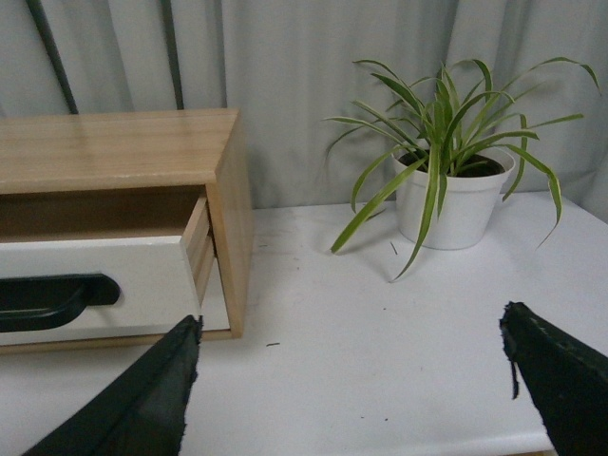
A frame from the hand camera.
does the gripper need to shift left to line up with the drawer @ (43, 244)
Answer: yes
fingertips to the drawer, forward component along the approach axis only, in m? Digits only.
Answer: 0.156
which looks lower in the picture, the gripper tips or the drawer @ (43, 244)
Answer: the gripper tips
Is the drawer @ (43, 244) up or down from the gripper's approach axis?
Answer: down
